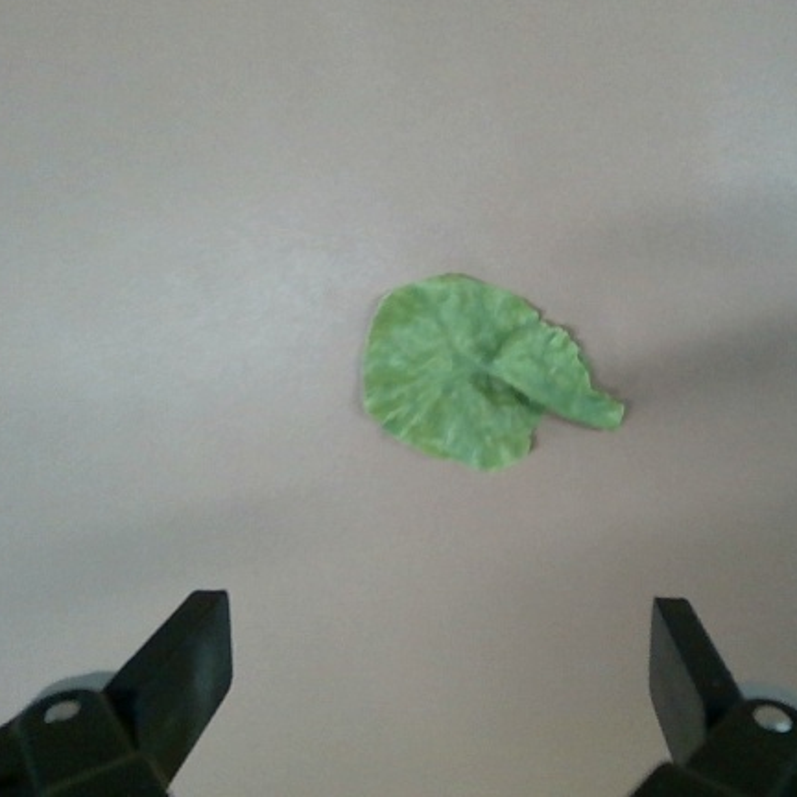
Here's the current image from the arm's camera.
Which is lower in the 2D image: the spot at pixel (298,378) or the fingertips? the fingertips
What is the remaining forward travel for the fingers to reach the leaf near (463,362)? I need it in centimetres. 23.4
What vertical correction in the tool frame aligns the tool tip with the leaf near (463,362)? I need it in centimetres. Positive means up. 4.2
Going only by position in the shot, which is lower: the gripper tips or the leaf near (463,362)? the gripper tips
